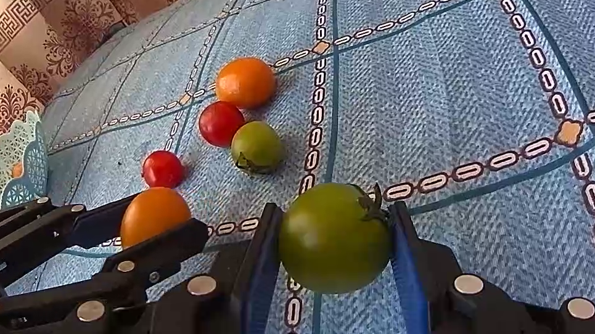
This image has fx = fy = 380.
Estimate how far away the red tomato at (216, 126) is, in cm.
24.2
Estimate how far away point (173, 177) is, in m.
0.23
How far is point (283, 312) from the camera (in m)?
0.15
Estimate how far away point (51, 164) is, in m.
0.34
